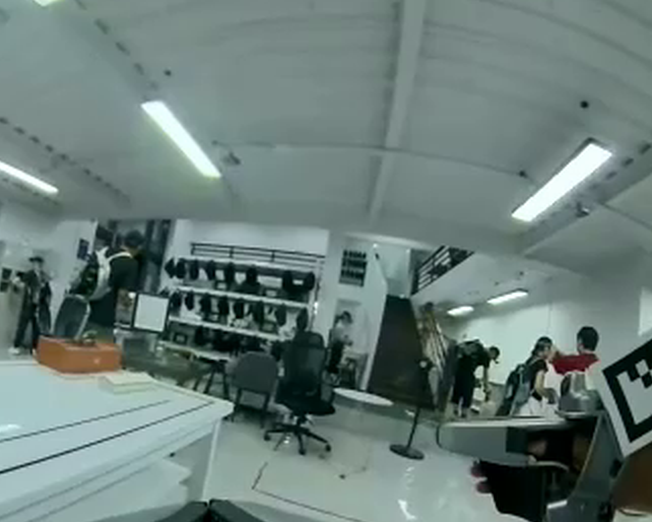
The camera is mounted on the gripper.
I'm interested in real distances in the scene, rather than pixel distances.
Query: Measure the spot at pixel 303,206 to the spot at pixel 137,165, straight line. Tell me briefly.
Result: About 2.3 m.
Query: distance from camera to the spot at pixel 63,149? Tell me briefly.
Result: 3.0 m or so.
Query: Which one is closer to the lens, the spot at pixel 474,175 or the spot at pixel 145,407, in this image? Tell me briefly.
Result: The spot at pixel 145,407.
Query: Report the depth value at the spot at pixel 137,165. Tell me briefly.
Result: 3.5 m.
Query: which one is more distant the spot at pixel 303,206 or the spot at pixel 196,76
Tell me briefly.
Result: It would be the spot at pixel 303,206.
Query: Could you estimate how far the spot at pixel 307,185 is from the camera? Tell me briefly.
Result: It's roughly 3.9 m from the lens.
